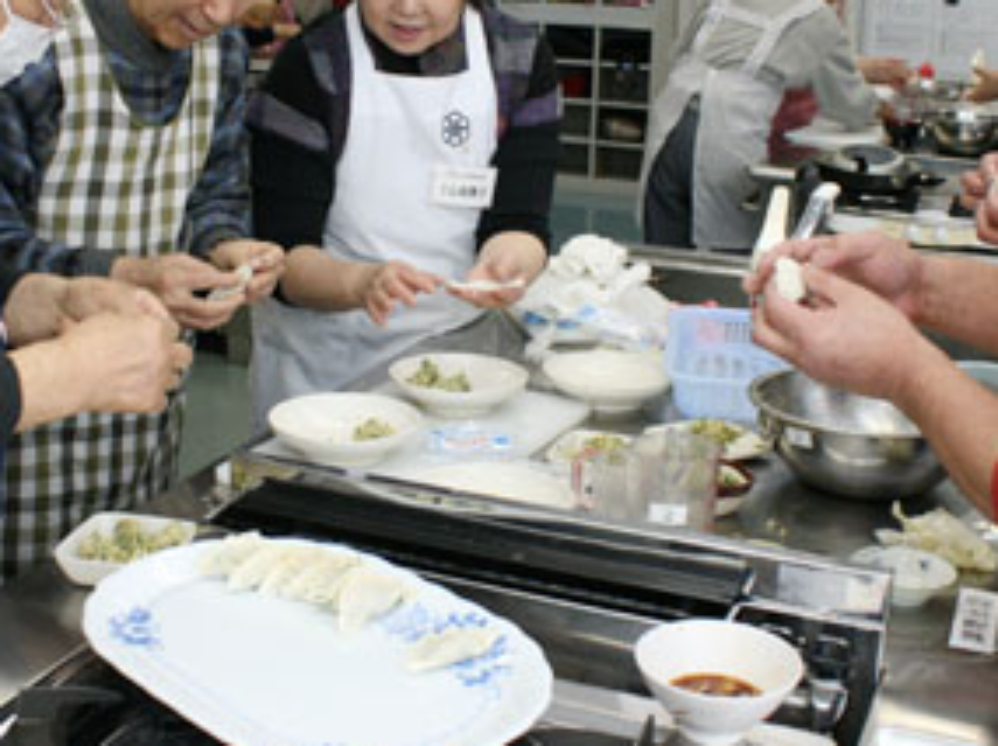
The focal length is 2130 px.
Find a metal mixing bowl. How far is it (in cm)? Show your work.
Position in the image: (842, 439)
Opposite edges: (747, 390), (936, 481)
Size in the image = √((936 - 747)² + (481 - 390)²) = 210 px
Real size ≈ 21.5 cm
Distance = focal length × real size / size in the image = 2130 × 21.5 / 210 = 218.1 cm
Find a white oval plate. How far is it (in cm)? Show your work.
Position in the image: (313, 670)
Opposite edges: (82, 621), (541, 712)
Size in the image = √((541 - 82)² + (712 - 621)²) = 468 px
Real size ≈ 35.7 cm
Distance = focal length × real size / size in the image = 2130 × 35.7 / 468 = 162.5 cm
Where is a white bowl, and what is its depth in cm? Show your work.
Position in the image: (716, 660)
Opposite edges: (639, 667), (796, 684)
Size in the image = √((796 - 639)² + (684 - 667)²) = 158 px
Real size ≈ 12.5 cm
Distance = focal length × real size / size in the image = 2130 × 12.5 / 158 = 168.5 cm
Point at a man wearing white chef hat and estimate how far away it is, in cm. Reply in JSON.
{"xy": [141, 141], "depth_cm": 252.0}
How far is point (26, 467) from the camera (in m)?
2.510
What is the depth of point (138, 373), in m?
1.900
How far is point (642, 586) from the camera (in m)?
1.788
